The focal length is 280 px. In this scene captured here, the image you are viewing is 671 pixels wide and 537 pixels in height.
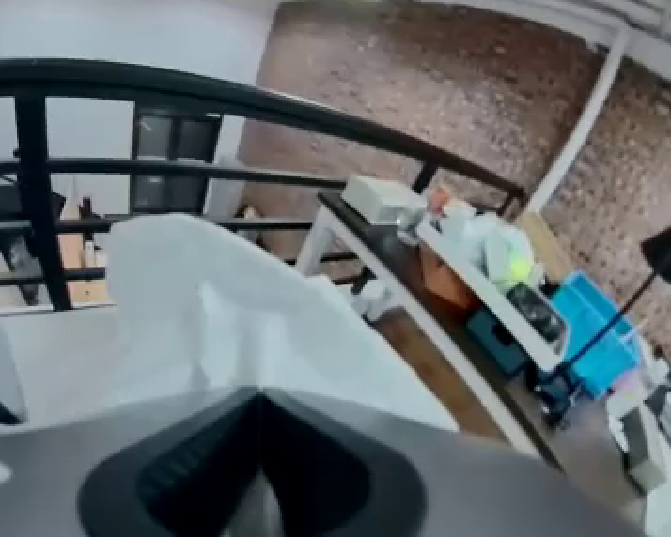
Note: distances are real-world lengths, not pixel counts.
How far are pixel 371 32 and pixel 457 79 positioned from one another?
149.4cm

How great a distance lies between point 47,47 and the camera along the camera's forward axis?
223.7 centimetres

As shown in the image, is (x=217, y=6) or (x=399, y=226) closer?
(x=399, y=226)

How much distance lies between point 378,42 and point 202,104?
11.979 ft

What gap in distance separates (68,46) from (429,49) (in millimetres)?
5453

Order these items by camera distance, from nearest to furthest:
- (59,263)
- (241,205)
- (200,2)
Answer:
1. (59,263)
2. (200,2)
3. (241,205)

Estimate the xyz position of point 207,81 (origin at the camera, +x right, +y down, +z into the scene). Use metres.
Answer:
(-0.255, -0.407, 0.491)

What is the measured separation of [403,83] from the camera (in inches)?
116.55

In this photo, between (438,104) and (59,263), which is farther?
(438,104)

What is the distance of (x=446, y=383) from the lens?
1631 millimetres

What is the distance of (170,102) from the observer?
1.557ft

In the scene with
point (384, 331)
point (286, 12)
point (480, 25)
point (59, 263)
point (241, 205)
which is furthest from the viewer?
point (241, 205)

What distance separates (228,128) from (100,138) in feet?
9.311

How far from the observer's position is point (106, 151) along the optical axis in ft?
13.314

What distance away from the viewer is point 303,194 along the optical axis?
443.5 cm

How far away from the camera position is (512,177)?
2.359 m

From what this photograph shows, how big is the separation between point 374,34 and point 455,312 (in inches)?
155.01

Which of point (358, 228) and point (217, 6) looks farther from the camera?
point (217, 6)

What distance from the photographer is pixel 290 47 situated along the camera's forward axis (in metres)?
4.310

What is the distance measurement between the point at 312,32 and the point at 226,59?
6.403 ft

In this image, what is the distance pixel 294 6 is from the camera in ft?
13.265

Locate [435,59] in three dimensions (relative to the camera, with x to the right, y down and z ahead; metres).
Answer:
(1.177, -2.172, 2.626)

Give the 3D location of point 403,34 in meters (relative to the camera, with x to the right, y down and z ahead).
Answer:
(0.951, -2.697, 2.808)
